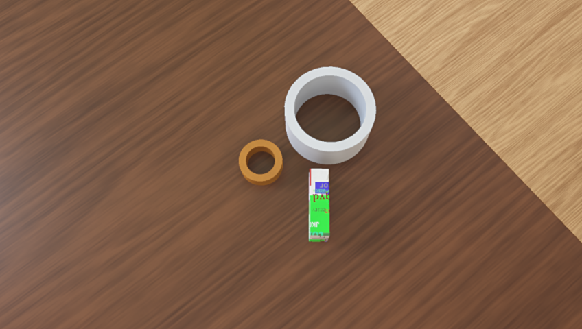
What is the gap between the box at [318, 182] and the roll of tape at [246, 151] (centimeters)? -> 3.2 cm.
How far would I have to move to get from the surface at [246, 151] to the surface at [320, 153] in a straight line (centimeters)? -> 8.1 cm.
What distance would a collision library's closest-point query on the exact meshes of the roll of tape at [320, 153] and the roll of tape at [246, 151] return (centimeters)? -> 1.7 cm.
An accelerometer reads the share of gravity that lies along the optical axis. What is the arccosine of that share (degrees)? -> 16 degrees.
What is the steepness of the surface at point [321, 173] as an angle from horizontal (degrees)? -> 1 degree.
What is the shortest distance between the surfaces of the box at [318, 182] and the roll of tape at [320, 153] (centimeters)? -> 1.8 cm.
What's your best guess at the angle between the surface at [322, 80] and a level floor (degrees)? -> 90 degrees.
